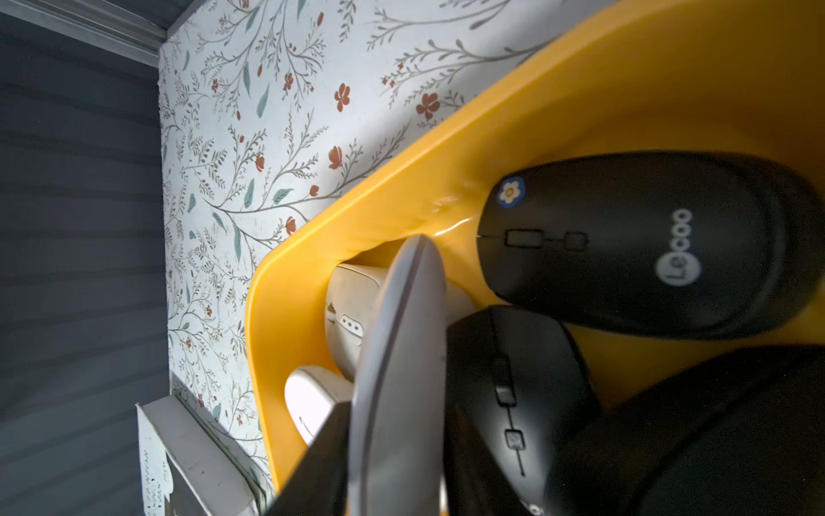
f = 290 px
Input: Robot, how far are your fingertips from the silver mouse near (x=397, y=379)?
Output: 3.1 centimeters
